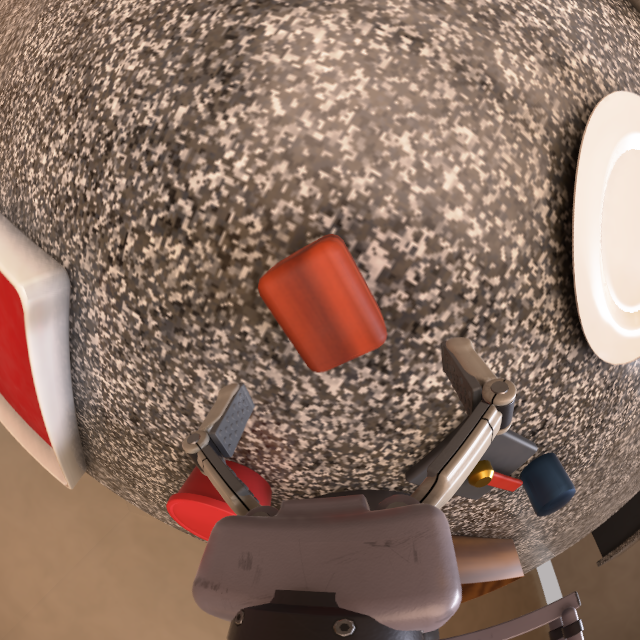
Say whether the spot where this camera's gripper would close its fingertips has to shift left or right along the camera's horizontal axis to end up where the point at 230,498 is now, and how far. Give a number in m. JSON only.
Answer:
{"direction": "left", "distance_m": 0.036}

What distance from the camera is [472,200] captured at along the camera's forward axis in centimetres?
15.1

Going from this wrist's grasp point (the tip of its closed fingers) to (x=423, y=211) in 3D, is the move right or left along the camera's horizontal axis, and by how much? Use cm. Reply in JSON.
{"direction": "right", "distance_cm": 5.4}

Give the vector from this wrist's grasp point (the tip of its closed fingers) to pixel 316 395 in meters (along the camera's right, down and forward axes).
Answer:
(-0.013, 0.033, 0.091)

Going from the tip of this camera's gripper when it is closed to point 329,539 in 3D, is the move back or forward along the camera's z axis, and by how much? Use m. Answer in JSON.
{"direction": "back", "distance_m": 0.083}

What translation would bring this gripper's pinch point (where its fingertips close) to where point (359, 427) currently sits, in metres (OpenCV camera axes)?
(0.024, 0.066, 0.101)

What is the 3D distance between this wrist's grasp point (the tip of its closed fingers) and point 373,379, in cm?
8.9

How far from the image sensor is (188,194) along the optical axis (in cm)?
16.4

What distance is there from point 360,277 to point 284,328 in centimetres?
4.8

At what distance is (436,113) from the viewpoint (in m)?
0.13

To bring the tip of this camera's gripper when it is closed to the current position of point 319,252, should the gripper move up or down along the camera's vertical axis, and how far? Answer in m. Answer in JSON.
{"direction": "up", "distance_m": 0.058}

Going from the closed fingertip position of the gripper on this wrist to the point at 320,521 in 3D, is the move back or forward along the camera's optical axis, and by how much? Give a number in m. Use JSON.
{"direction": "back", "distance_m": 0.078}

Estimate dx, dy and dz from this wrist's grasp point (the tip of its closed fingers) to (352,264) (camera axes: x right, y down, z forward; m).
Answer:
(0.006, -0.054, 0.012)

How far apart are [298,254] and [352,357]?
6.2cm

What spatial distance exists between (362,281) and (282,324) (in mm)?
48

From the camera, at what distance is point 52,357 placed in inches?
7.85

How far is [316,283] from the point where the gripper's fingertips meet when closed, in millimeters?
46

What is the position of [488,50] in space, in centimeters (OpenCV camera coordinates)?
(11.5, -18.4, 10.4)

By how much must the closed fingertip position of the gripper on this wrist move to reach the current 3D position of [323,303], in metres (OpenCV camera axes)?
(-0.008, -0.034, 0.013)

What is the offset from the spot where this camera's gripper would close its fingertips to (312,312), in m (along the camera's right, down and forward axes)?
(-0.014, -0.030, 0.015)
